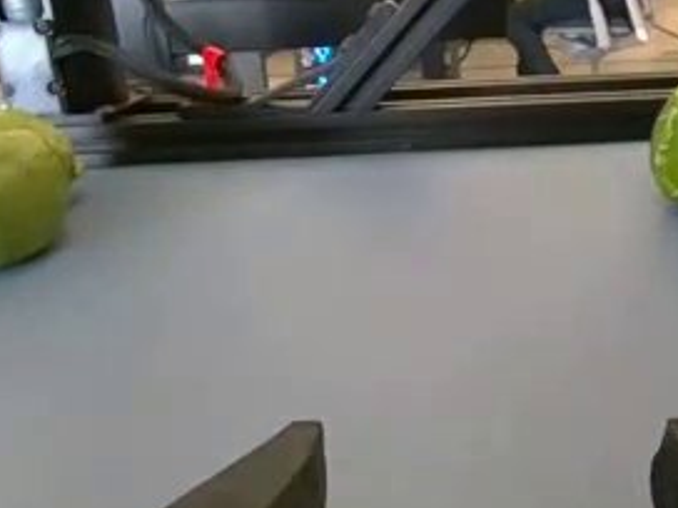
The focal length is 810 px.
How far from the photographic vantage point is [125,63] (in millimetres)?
382

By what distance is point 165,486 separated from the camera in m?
0.175

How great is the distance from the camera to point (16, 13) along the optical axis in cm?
38.6

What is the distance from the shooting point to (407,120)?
37.4 centimetres

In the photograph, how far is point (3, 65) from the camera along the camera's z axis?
399 millimetres

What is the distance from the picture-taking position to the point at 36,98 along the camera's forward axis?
39.8 centimetres

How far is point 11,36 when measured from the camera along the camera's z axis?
0.390m

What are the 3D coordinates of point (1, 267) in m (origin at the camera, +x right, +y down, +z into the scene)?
(-0.118, 0.005, 0.295)

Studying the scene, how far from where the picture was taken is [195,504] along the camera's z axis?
3.13 inches

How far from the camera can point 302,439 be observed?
0.097 meters
